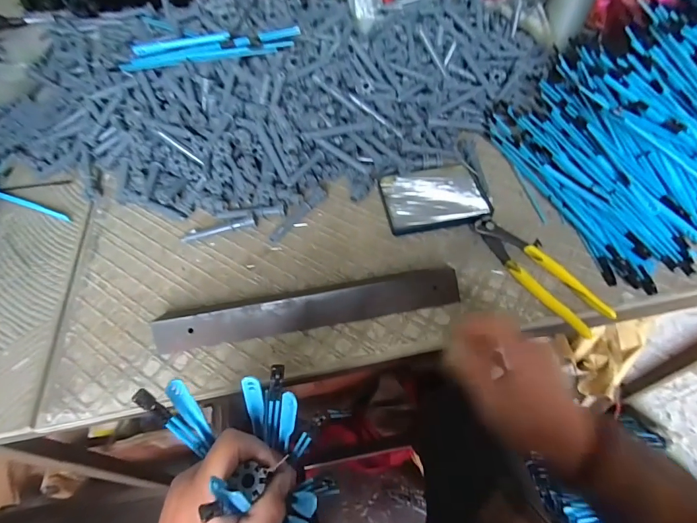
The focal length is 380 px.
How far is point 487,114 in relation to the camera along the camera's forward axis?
0.57m

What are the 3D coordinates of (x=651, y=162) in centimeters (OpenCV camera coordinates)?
(36.0, -11.8, 45.7)

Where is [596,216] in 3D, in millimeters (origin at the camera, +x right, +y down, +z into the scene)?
(285, -51, 442)

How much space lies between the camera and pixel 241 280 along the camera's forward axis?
44.3 cm

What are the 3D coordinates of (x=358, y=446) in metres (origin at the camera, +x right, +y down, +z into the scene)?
(0.025, 0.489, 1.016)

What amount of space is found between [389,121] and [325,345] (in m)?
0.35

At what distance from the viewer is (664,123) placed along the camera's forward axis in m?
0.45

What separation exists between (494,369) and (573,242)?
270mm

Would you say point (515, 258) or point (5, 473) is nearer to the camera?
point (515, 258)

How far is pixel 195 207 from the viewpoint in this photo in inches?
19.83

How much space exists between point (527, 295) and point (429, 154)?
226mm

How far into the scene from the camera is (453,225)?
478 mm

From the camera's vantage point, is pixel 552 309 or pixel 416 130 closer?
pixel 552 309

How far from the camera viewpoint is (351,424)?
1029mm

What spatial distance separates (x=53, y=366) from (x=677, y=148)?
71.7 centimetres

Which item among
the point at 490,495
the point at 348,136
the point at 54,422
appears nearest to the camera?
the point at 54,422

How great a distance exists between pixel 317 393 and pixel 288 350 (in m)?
0.67

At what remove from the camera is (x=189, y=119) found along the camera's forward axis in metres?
0.51

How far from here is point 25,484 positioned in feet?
3.15

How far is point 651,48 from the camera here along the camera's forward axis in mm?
453

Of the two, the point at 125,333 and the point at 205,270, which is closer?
the point at 125,333

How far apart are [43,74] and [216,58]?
39.1cm

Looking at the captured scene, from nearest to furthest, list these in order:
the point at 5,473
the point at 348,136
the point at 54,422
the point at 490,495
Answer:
the point at 54,422
the point at 490,495
the point at 348,136
the point at 5,473
